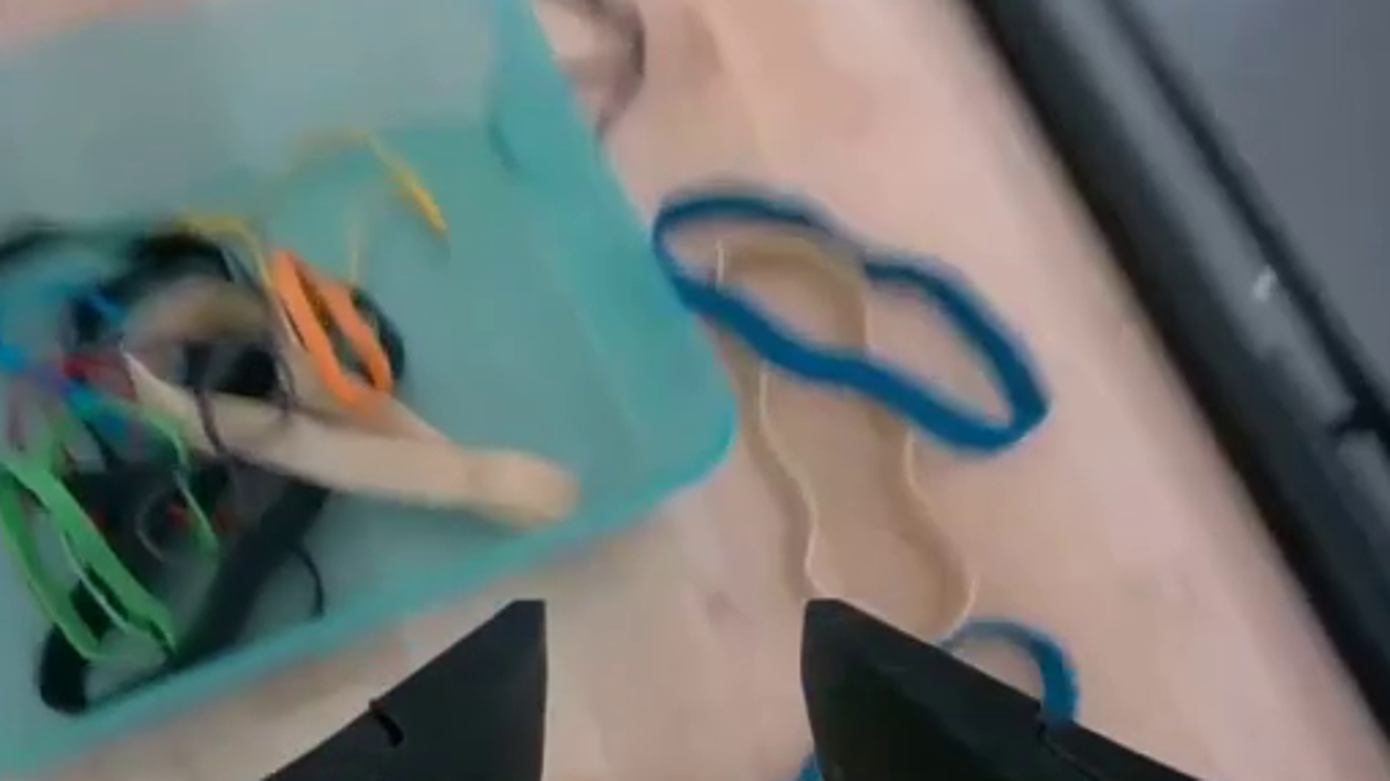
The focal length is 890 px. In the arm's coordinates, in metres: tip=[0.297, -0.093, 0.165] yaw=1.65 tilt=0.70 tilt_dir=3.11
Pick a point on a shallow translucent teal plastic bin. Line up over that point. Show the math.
Shallow translucent teal plastic bin: pixel (135, 118)
Spot straight below the gripper: (569, 729)
Error right in the picture ≈ -0.158 m
Error up in the picture ≈ 0.206 m
Picture right, in the arm's axes = (cos(yaw), sin(yaw)) = (cos(1.65), sin(1.65)) = (-0.079, 0.997)
Picture up, in the arm's axes = (-sin(yaw), cos(yaw)) = (-0.997, -0.079)
Move = error right × picture right + error up × picture up = -0.158 × (-0.079, 0.997) + 0.206 × (-0.997, -0.079) = (-0.193, -0.174) m
Target = tip + move = (0.297, -0.093) + (-0.193, -0.174) = (0.104, -0.267) m
Distance to move = √((-0.193)² + (-0.174)²) = 0.260 m
Lined up before moving (within 0.02 m)? 0.260 ≥ 0.02, so no
